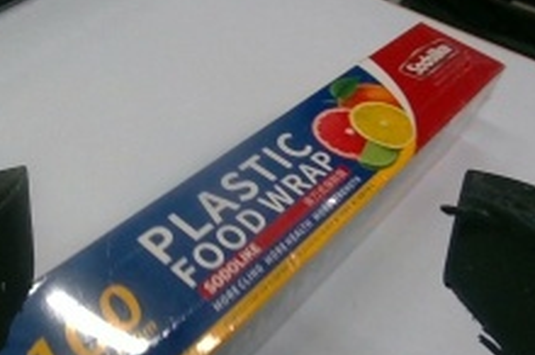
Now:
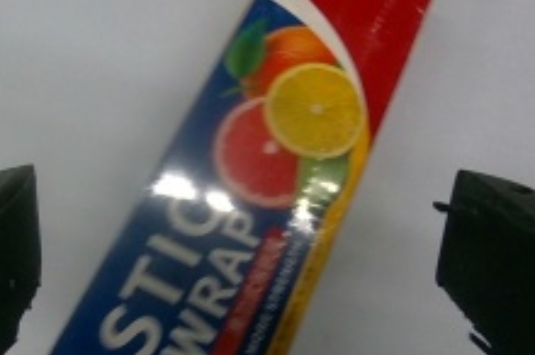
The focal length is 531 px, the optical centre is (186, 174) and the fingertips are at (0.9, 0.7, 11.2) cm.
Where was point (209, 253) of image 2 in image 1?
[299, 164]
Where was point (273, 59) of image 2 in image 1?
[360, 95]
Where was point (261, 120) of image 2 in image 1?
[346, 118]
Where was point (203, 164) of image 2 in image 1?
[303, 126]
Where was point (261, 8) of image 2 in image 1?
[357, 71]
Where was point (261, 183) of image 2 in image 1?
[339, 144]
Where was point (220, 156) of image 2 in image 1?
[316, 126]
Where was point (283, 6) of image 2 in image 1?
[371, 74]
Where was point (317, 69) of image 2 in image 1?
[387, 106]
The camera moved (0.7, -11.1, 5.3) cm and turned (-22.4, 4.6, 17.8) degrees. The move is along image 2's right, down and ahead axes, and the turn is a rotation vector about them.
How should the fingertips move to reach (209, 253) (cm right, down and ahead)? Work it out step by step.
In image 1: (299, 164)
Lens distortion: small
Without the rotation = (299, 164) rotated by (22.4, -4.6, -17.8) degrees = (221, -84)
Shift in y = -84 - 253 = -337 px
Pixels from centre = -84 - 174 = -258 px
Depth = (focal length × move down - pixels from centre × move ahead) / shift = (531 × (-11.1) - (-258) × 5.3) / (-337) = (-5894.1 - (-1367.4)) / (-337) = -4526.7 / (-337) = 13.4 cm
Right of the camera = (x - centre x) × depth / focal length = (209 - 186) × 13.4 / 531 = 0.6 cm
Down from the camera = (y - centre y) × depth / focal length = (253 - 174) × 13.4 / 531 = 2.0 cm
Offset = (right, down, depth) - fingertips = (0.6, 2.0, 13.4) - (0.9, 0.7, 11.2) = (-0.3, 1.3, 2.2) cm
Between the fingers? no
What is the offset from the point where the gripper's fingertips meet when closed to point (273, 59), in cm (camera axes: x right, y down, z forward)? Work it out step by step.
In image 1: (360, 95)
Lens distortion: small
Without the rotation = (360, 95) rotated by (22.4, -4.6, -17.8) degrees = (267, -189)
Shift in y = -189 - 59 = -248 px
Pixels from centre = -189 - 174 = -363 px
Depth = (focal length × move down - pixels from centre × move ahead) / shift = (531 × (-11.1) - (-363) × 5.3) / (-248) = (-5894.1 - (-1923.9)) / (-248) = -3970.2 / (-248) = 16.0 cm
Right of the camera = (x - centre x) × depth / focal length = (273 - 186) × 16.0 / 531 = 2.6 cm
Down from the camera = (y - centre y) × depth / focal length = (59 - 174) × 16.0 / 531 = -3.5 cm
Offset = (right, down, depth) - fingertips = (2.6, -3.5, 16.0) - (0.9, 0.7, 11.2) = (1.7, -4.2, 4.8) cm
Between the fingers? no
